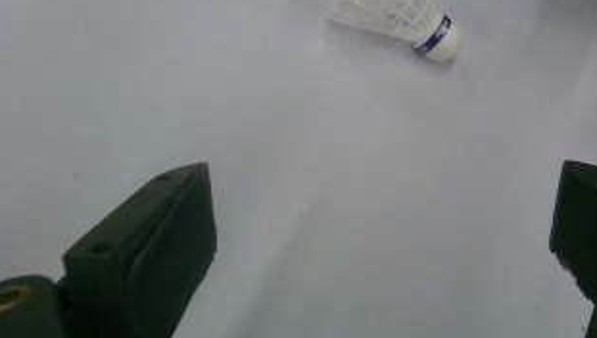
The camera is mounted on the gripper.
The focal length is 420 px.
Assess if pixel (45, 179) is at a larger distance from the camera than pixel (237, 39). Nope
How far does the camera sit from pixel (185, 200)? Roughly 8.4 cm.
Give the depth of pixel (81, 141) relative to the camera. Somewhere near 20.5 cm.
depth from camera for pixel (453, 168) Somewhere near 23.2 cm.
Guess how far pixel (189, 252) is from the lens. I'd estimate 8.4 cm.
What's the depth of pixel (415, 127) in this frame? Its depth is about 23.8 cm.
